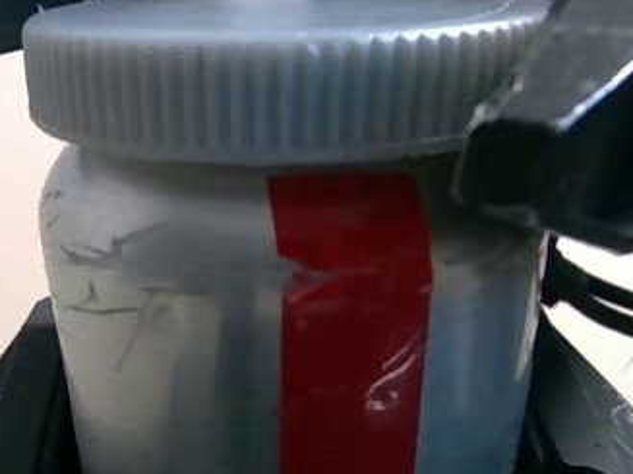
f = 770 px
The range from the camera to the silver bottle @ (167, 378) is 7.3 cm.
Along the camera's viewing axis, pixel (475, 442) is 8.0 cm out.
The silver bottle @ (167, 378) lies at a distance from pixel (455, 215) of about 3.1 cm.
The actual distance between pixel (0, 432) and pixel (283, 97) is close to 5.2 cm.
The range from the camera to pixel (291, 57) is 6.4 cm.
